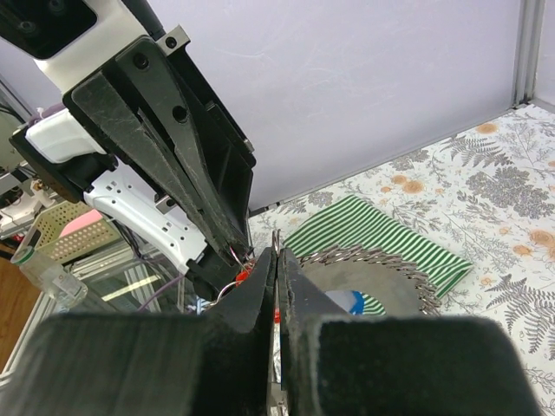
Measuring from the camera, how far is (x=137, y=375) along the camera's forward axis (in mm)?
31

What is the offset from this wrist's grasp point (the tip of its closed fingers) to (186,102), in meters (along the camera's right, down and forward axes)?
(-0.052, -0.081, 0.043)

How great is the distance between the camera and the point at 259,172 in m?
0.832

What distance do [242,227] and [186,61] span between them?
4.18 inches

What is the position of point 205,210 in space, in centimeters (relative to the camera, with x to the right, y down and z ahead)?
(-3.9, -0.1, 17.7)

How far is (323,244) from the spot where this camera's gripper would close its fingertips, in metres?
0.504

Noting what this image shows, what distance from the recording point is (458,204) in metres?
0.626

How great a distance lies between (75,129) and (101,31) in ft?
0.790

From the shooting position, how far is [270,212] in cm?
80.0

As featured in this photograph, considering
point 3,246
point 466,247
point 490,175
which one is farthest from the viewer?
point 3,246

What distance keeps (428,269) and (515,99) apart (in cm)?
57.4

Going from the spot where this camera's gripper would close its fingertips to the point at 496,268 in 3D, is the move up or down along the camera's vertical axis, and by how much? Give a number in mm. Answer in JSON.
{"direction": "down", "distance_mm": 67}

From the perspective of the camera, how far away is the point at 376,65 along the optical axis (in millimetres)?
719

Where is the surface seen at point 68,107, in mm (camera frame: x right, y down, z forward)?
(-116, -57, 183)

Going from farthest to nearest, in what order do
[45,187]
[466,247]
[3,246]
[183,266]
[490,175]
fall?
[3,246] > [45,187] > [490,175] > [466,247] > [183,266]

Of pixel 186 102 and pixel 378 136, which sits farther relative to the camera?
pixel 378 136

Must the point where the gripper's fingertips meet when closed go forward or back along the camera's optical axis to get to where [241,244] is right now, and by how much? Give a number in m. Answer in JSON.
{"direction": "forward", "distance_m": 0.023}

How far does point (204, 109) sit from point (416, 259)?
47.1 cm

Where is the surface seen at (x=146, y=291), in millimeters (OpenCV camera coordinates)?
(-297, 178, 753)

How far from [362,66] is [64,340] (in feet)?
2.554

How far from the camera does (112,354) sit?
3.2 centimetres

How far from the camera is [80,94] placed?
17.4 centimetres

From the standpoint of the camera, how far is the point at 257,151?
0.796 metres

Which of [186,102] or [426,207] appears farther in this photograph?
[426,207]

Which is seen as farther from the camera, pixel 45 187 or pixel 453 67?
pixel 45 187

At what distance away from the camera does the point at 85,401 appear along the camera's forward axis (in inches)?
1.16

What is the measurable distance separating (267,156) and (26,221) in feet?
3.161
